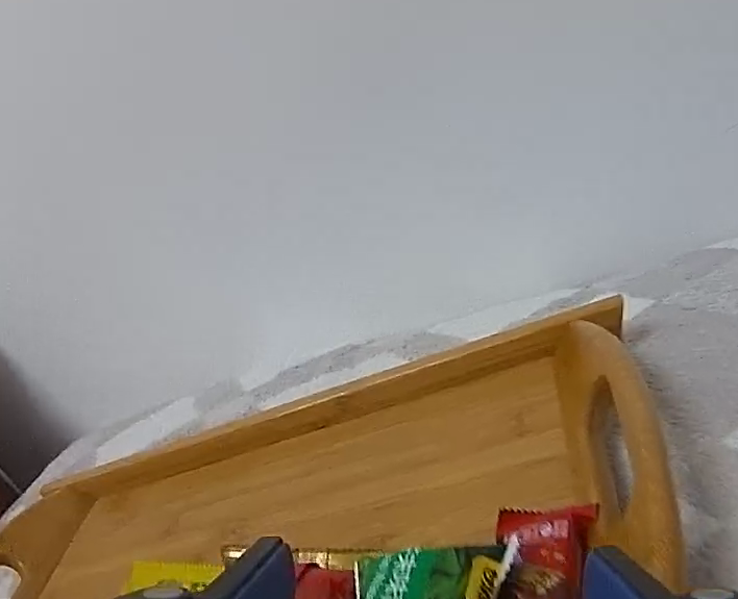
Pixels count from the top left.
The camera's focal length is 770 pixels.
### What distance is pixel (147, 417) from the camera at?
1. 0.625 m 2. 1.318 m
1

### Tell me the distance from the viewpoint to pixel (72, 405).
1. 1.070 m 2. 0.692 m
2

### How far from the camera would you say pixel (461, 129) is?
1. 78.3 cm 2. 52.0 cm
2

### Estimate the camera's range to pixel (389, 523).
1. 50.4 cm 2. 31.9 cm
2

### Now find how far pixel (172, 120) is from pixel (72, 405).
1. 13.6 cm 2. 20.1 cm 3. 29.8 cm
3

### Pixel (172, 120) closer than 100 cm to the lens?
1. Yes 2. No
1

